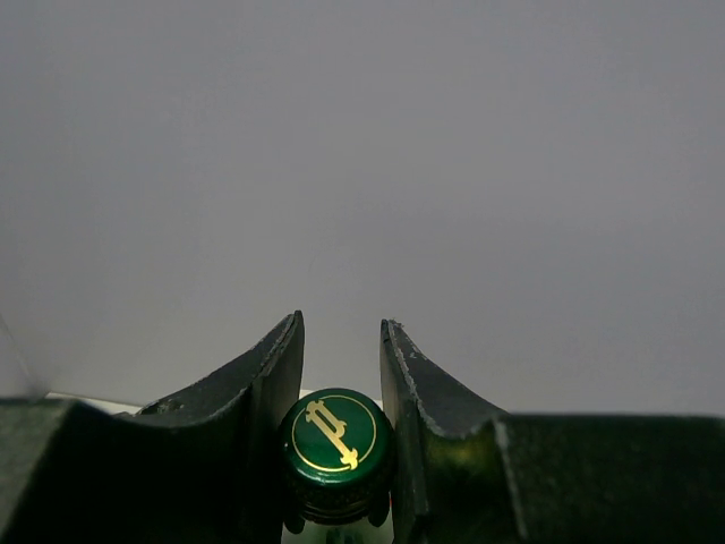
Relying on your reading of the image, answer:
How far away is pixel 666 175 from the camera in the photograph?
0.367 m

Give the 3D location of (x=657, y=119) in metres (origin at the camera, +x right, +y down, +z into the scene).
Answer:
(0.230, -0.120, 0.339)

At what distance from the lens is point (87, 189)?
427 millimetres

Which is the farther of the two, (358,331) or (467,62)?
(358,331)

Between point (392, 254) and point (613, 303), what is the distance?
0.782 ft

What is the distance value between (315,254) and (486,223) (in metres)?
0.170

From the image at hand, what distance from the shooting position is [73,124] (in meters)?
0.385

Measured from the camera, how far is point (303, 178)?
400mm

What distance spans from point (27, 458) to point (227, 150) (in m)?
0.389

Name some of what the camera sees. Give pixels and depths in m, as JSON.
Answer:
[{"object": "gold emblem", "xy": [337, 435], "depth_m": 0.096}]

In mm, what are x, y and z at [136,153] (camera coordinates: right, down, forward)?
(-203, -110, 398)

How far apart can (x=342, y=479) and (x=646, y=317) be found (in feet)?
1.607

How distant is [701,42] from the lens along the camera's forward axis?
30.6 cm

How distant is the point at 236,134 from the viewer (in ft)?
1.241

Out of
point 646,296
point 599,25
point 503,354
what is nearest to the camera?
point 599,25

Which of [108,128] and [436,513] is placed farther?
[108,128]

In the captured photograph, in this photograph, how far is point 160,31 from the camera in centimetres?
33.2

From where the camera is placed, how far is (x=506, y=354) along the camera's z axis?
1.716ft
